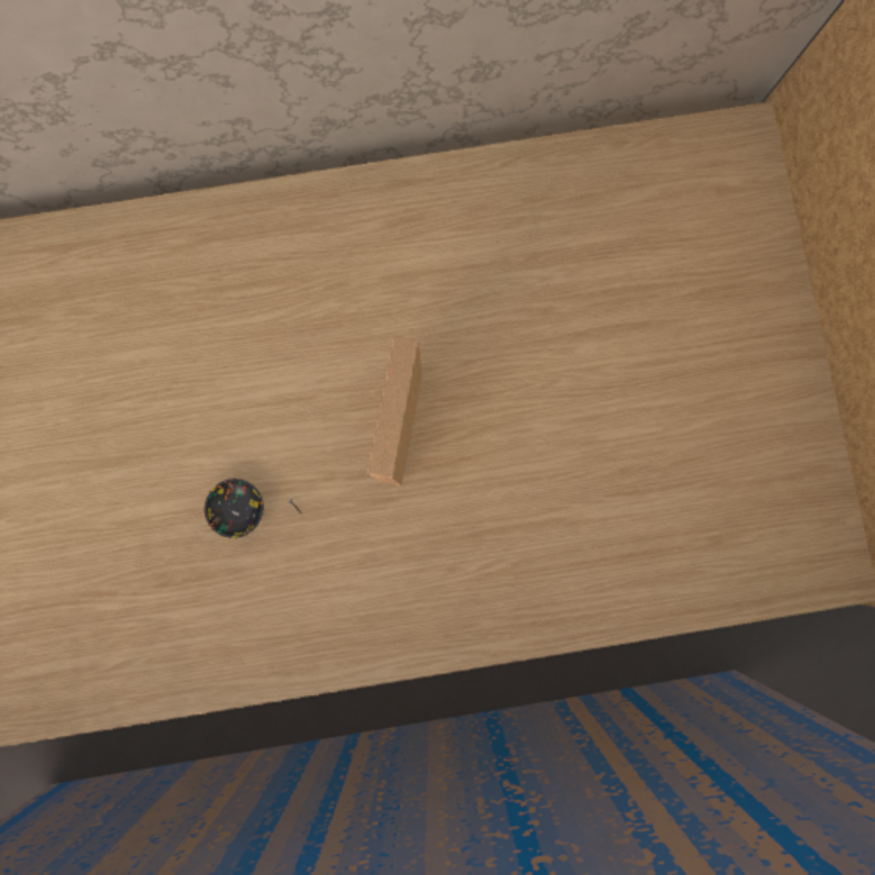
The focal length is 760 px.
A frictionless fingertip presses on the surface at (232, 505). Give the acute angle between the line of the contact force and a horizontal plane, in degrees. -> 88°.
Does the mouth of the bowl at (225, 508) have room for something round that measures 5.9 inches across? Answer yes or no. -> No.
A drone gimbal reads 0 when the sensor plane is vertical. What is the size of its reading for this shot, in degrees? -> 84°.
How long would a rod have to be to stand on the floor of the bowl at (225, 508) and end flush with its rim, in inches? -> 0.7 inches.
